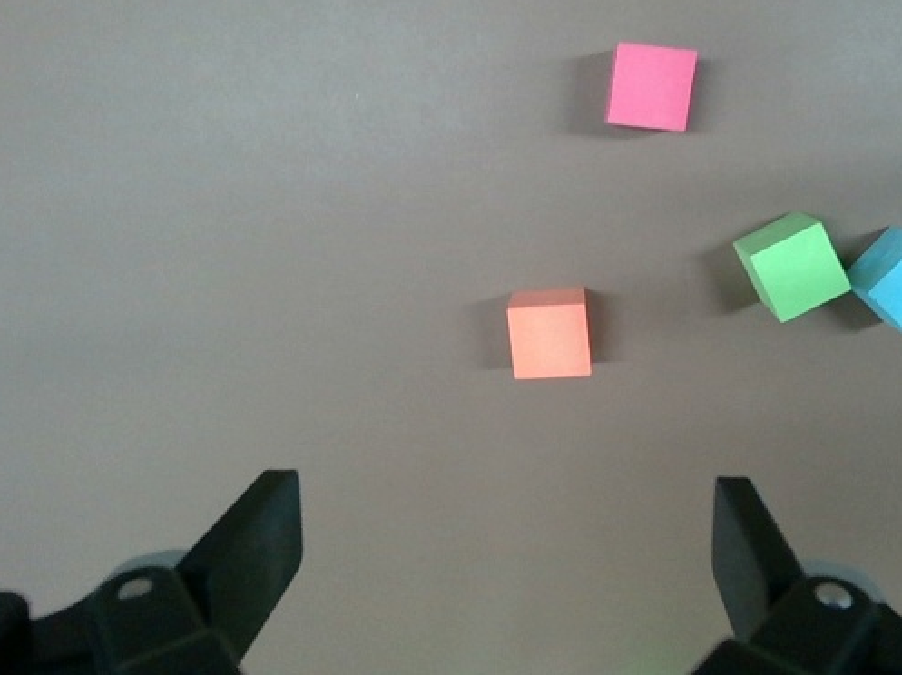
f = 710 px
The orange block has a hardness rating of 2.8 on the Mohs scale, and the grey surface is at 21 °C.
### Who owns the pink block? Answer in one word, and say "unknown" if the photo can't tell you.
Unknown

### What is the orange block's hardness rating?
2.8 on the Mohs scale

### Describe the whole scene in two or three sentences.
Four coloured blocks, pink, green, blue and orange, sit on a plain grey surface. The blue one is partly cut off at the right edge, close to the green one. Two dark gripper fingers reach in from the bottom corners, spread apart.

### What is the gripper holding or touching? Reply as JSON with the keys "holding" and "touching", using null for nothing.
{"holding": null, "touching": null}

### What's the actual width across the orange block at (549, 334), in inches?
2.5 in

